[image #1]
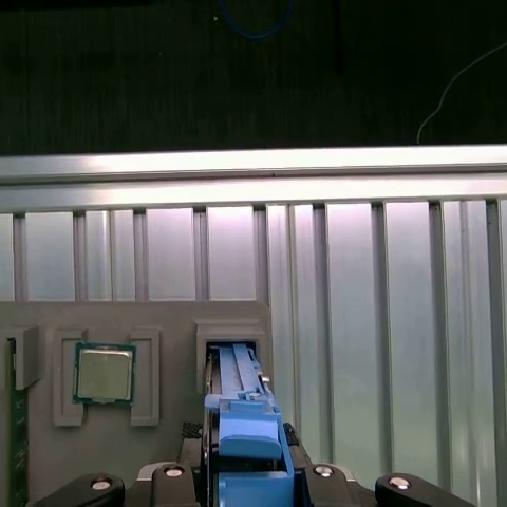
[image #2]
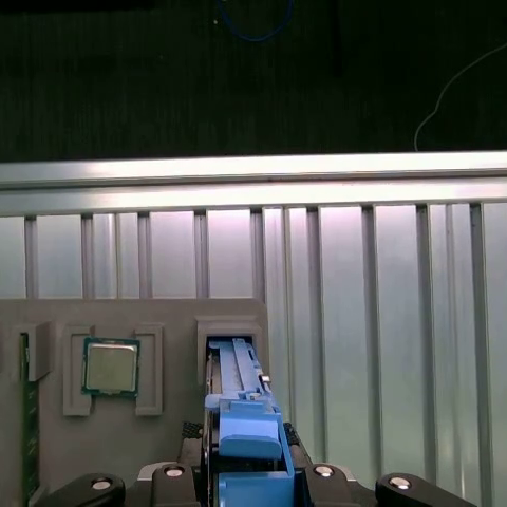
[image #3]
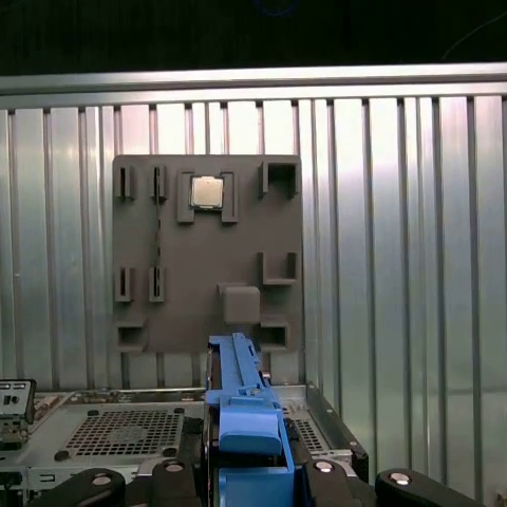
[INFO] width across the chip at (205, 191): 3.3 cm.
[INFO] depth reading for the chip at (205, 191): 44.5 cm.
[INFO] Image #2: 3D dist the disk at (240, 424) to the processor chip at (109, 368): 16.5 cm.
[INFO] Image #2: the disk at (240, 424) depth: 12.6 cm.
